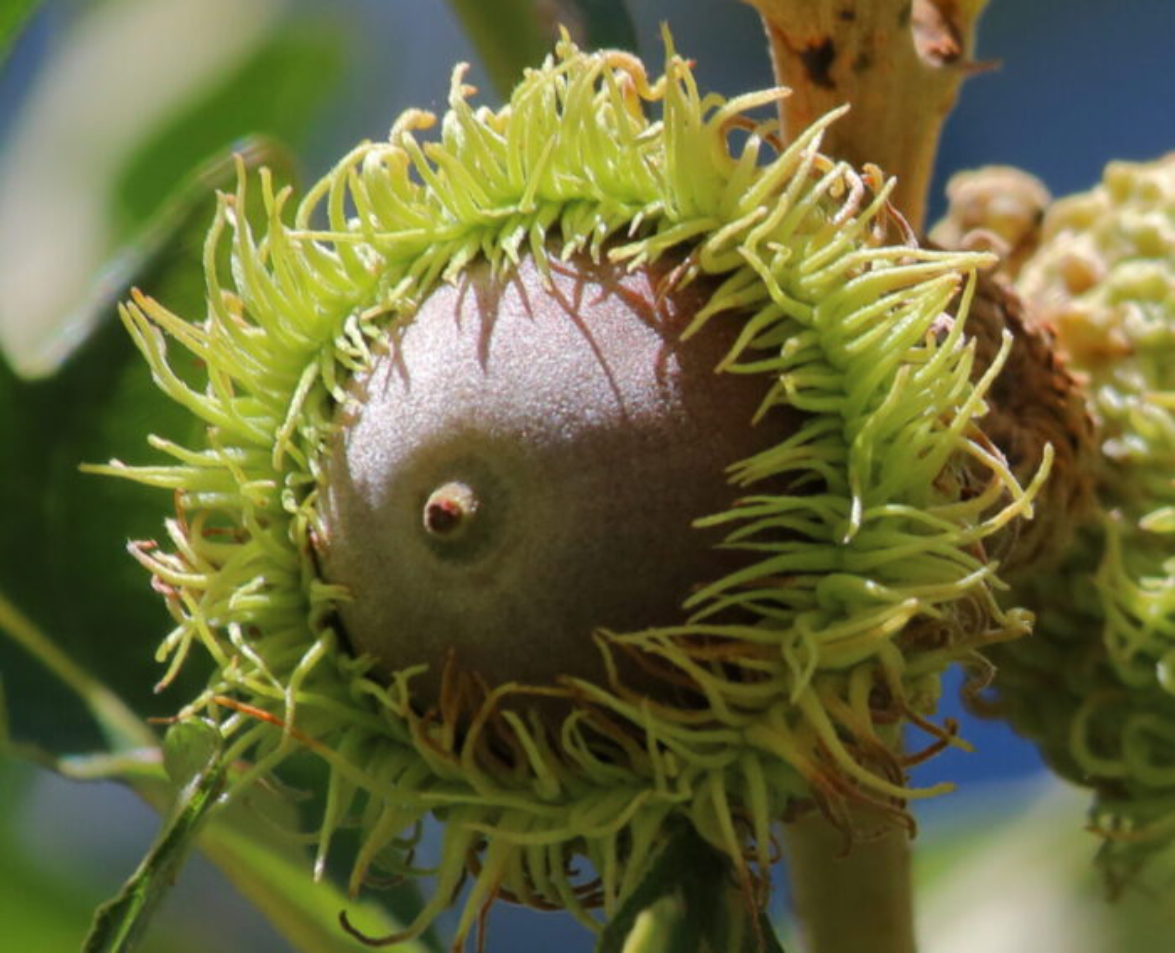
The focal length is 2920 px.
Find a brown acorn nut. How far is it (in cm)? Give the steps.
Position in the image: (534, 470)
Endpoints: (353, 641), (702, 302)
Size in pixels = √((702 - 353)² + (641 - 302)²) = 487 px
True size ≈ 2.5 cm
Depth = focal length · true size / size in pixels = 2920 · 2.5 / 487 = 15.0 cm
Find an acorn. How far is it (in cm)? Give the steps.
Position in the image: (579, 487)
Endpoints: (136, 547), (1043, 453)
Size in pixels = √((1043 - 136)² + (547 - 453)²) = 912 px
True size ≈ 4.7 cm
Depth = focal length · true size / size in pixels = 2920 · 4.7 / 912 = 15.0 cm
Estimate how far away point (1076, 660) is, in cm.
18.2
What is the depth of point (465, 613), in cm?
14.9
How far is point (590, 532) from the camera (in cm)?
14.8
